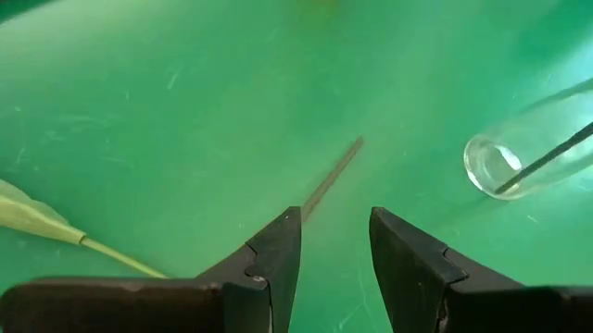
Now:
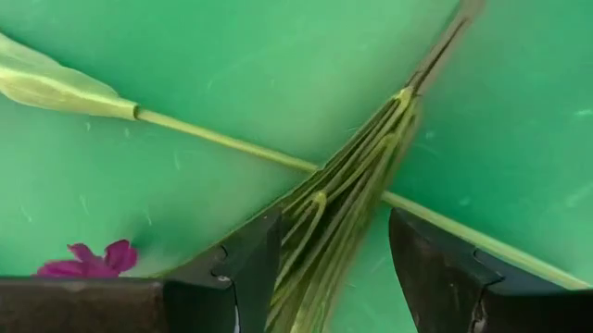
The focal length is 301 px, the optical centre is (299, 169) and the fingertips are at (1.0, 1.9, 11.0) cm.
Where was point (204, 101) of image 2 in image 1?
[134, 240]
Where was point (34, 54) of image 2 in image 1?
[10, 188]
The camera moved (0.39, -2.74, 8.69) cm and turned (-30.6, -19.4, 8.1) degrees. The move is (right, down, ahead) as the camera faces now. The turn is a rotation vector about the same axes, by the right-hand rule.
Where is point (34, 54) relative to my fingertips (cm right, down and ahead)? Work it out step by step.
In image 1: (10, 188)
Lens distortion: small
Corrected for the turn = (10, 188) rotated by (30.6, 19.4, -8.1) degrees = (144, 60)
Parallax in x = 144 − 34 = 110 px
Pixels from centre = 144 − 299 = -155 px
Depth = (focal length × move right − pixels from centre × move ahead) ÷ parallax = (301 × 0.39 − (-155) × 8.69) ÷ 110 = (117.39 − (-1346.95)) ÷ 110 = 1464.34 ÷ 110 = 13.3 cm
Right of the camera = (x − centre x) × depth ÷ focal length = (34 − 299) × 13.3 ÷ 301 = -11.7 cm
Down from the camera = (y − centre y) × depth ÷ focal length = (54 − 169) × 13.3 ÷ 301 = -5.1 cm
Offset = (right, down, depth) − fingertips = (-11.7, -5.1, 13.3) − (1.0, 1.9, 11.0) = (-12.7, -7.0, 2.3) cm
Between the fingers? no
